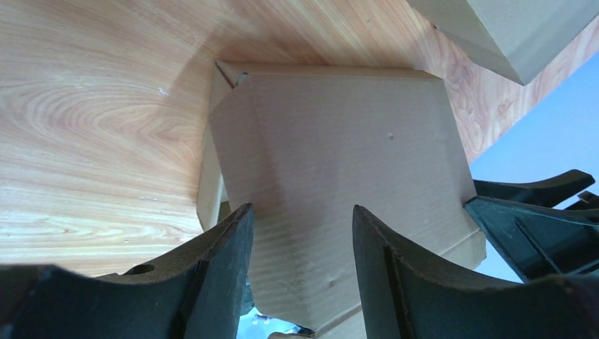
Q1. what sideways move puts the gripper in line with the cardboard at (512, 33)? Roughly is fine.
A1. Close to 14 centimetres right.

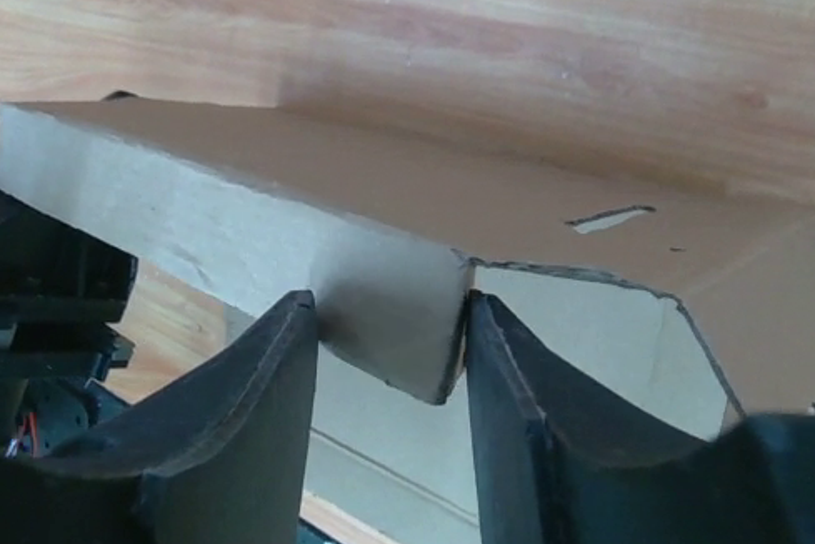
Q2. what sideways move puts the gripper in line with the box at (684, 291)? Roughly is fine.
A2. Close to 6 centimetres right.

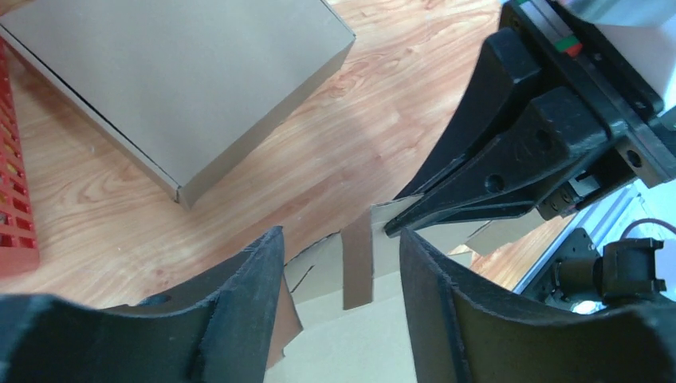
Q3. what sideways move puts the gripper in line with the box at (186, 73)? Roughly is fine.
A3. Close to 14 centimetres left.

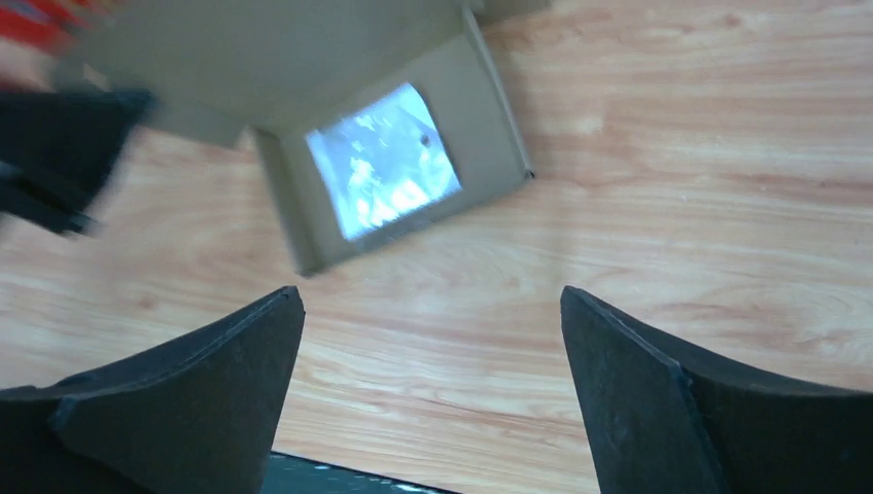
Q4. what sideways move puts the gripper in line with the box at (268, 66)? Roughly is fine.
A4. Close to 12 centimetres left.

